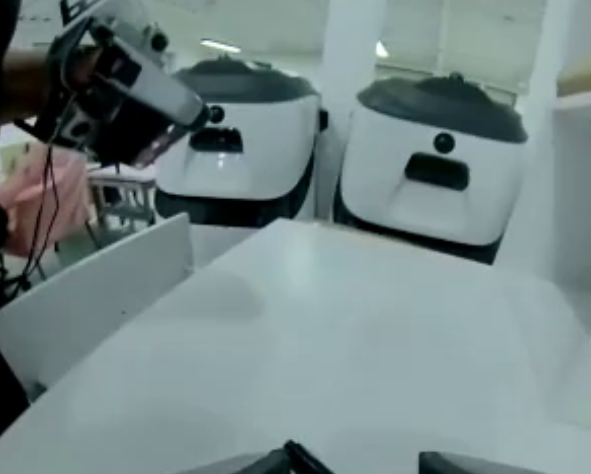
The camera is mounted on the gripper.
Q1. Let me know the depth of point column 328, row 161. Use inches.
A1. 59.4in

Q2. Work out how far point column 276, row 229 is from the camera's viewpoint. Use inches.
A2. 19.0in

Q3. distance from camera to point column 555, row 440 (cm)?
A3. 13.8cm

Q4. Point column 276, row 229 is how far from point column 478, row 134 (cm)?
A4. 58.2cm

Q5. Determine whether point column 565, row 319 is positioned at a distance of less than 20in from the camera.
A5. yes

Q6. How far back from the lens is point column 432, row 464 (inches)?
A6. 3.0in

